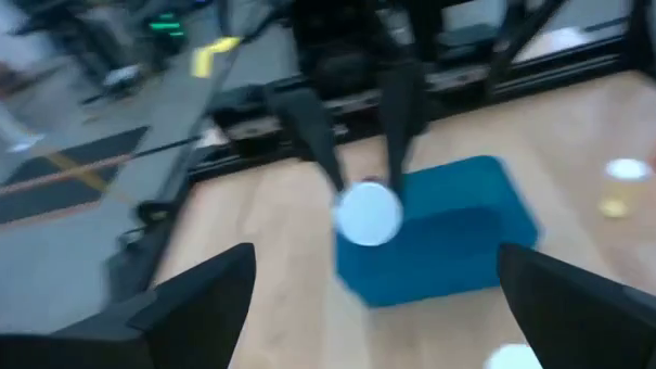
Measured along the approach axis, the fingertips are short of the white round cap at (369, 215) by 4 centimetres.
